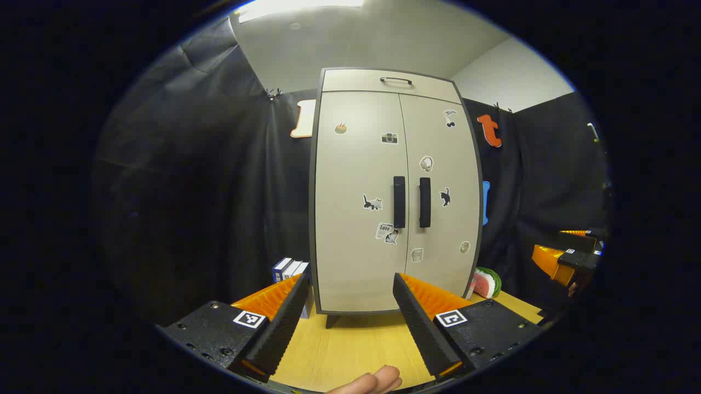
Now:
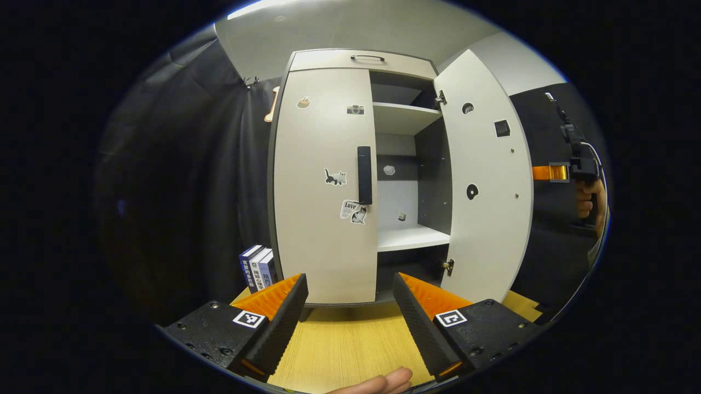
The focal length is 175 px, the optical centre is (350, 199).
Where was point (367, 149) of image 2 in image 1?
[402, 178]
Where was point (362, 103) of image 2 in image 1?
[395, 131]
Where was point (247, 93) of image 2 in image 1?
[270, 106]
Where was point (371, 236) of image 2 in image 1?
[402, 255]
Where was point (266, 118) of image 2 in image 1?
[292, 133]
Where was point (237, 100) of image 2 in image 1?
[262, 113]
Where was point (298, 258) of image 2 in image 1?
[334, 272]
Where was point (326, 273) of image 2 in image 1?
[355, 285]
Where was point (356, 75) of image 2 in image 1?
[387, 100]
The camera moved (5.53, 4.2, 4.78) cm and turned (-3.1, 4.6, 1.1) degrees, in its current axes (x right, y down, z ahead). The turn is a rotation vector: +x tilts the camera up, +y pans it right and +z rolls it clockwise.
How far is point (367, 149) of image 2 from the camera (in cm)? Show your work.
Same point in image 1: (402, 178)
Lens distortion: too large to triangulate
Depth: about 36.7 cm
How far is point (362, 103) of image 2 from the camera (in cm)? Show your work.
Same point in image 1: (395, 131)
Lens distortion: too large to triangulate
Depth: about 39.6 cm
